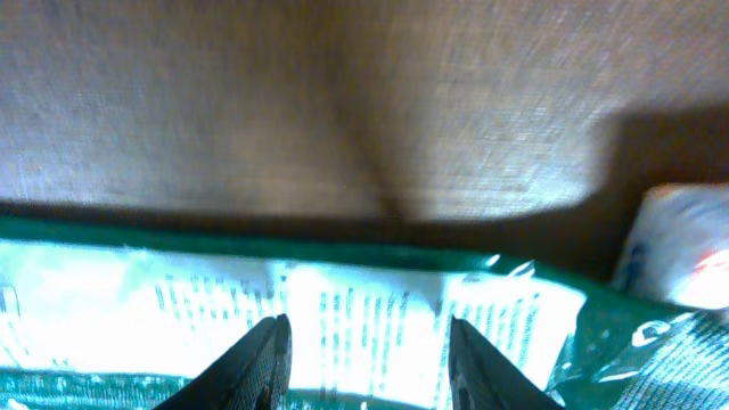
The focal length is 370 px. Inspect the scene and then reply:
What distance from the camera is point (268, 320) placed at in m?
0.087

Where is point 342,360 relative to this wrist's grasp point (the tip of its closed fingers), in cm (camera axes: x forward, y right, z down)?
(1.7, -0.6, 1.3)

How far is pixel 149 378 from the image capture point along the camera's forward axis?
0.121 m

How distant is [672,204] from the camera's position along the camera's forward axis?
0.290 ft

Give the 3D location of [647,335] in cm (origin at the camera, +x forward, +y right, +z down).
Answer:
(9.7, 7.6, 3.5)

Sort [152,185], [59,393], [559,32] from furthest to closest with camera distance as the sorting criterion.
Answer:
[59,393]
[152,185]
[559,32]

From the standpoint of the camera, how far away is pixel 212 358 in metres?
0.114

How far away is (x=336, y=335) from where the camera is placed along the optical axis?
10.7 centimetres

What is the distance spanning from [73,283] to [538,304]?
130mm

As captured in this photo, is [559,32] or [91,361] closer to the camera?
[559,32]

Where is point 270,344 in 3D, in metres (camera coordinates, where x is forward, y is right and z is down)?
(0.082, -0.020, 0.032)

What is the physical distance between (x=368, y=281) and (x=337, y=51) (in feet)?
0.190

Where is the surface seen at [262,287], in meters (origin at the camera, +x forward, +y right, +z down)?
(0.101, -0.027, 0.023)

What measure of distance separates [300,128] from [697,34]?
0.302 feet

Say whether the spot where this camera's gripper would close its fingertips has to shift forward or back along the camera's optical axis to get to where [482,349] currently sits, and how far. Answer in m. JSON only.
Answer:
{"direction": "back", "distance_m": 0.021}

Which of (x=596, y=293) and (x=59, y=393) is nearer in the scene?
(x=596, y=293)

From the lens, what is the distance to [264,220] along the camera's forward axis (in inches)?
4.25

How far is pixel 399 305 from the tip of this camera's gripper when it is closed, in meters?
0.014

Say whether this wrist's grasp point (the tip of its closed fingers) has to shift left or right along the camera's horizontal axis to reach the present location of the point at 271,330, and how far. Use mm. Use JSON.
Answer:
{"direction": "left", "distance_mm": 20}

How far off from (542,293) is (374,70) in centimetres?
7.0

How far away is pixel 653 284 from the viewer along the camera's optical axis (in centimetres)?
9.4

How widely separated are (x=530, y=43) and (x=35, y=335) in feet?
0.536

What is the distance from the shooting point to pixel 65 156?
0.102 metres

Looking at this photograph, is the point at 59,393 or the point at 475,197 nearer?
the point at 475,197

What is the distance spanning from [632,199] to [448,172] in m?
0.051

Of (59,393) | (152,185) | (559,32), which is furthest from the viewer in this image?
(59,393)

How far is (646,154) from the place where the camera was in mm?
93
